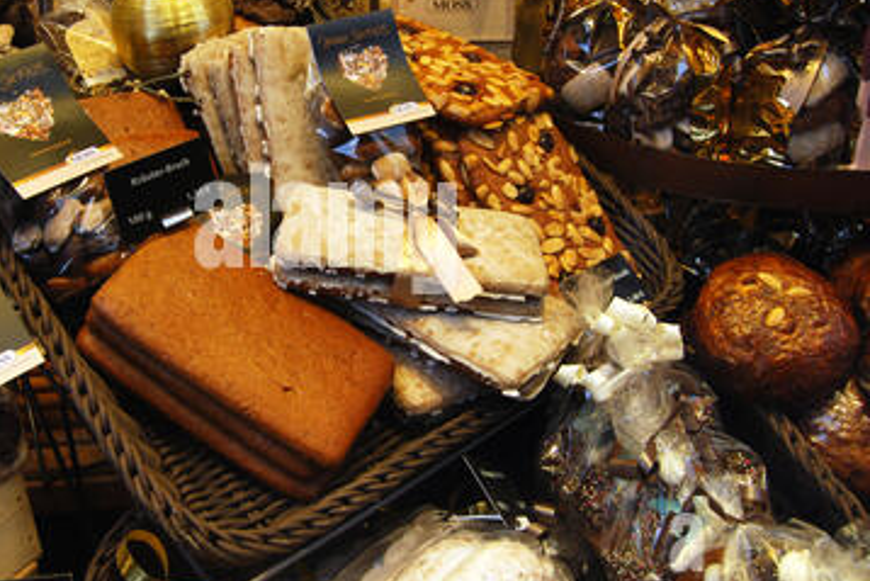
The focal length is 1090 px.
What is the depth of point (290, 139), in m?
0.800
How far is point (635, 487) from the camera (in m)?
0.660
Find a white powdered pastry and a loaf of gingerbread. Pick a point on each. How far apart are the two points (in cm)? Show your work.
White powdered pastry: pixel (477, 572), depth: about 61.8 cm
Loaf of gingerbread: pixel (236, 360), depth: about 67.3 cm
Difference in the image plane: about 18.1 cm
Depth difference = 67.3 - 61.8 = 5.5 cm
Total distance = sqrt(difference in the image plane^2 + depth difference^2) = sqrt(18.1^2 + 5.5^2) = 18.9 cm
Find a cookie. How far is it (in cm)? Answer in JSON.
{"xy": [530, 185], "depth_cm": 81.0}
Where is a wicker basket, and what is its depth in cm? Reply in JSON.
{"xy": [224, 489], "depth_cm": 67.9}
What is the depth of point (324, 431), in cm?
65.0
